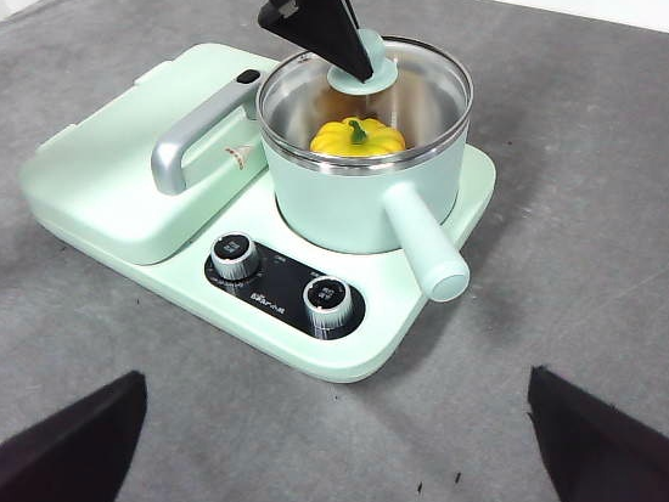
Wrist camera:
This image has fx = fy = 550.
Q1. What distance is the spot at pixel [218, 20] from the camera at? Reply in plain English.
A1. The spot at pixel [218, 20] sits 80.7 cm from the camera.

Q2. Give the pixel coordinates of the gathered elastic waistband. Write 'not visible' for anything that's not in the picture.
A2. not visible

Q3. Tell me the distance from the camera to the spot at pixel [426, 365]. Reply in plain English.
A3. Relative to the camera, the spot at pixel [426, 365] sits at a depth of 41.4 cm.

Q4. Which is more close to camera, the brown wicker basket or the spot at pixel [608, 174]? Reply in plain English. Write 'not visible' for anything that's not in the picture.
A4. not visible

